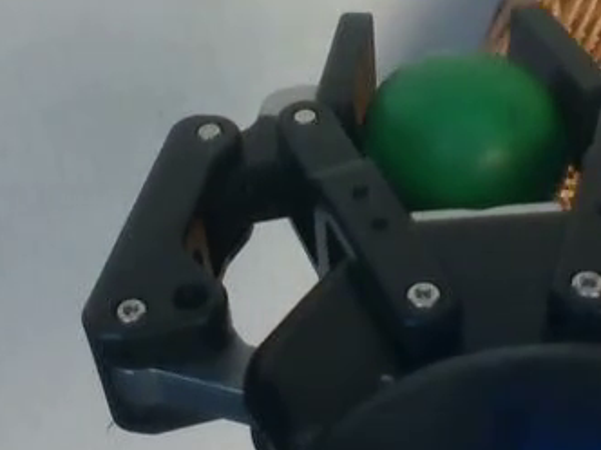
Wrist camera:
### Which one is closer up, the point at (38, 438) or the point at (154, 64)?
point at (154, 64)

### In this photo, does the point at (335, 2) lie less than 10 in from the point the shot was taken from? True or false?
False.

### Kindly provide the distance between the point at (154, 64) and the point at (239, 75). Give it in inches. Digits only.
1.3

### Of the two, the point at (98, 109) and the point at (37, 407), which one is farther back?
point at (37, 407)

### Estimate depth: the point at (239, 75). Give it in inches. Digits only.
16.8

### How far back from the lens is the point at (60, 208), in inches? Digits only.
18.3

